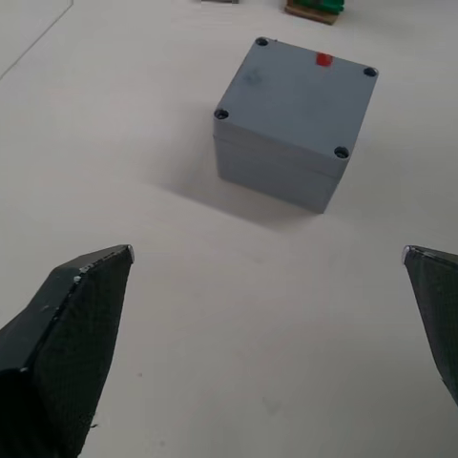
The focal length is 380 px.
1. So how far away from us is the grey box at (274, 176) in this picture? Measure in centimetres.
22.3 centimetres.
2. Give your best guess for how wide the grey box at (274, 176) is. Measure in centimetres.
7.5 centimetres.
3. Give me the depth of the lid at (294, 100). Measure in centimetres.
20.4 centimetres.
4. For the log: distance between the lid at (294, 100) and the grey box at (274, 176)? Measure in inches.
1.7 inches.
